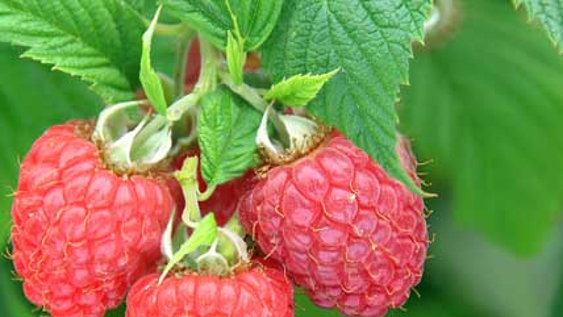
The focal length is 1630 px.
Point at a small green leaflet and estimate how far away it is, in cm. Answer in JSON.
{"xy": [149, 71], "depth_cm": 18.9}
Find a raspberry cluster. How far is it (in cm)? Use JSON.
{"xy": [197, 307], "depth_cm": 19.2}
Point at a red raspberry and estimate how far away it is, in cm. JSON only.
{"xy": [83, 226], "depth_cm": 19.5}
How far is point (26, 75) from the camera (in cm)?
24.5
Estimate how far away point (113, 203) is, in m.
0.20
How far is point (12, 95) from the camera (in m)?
0.24
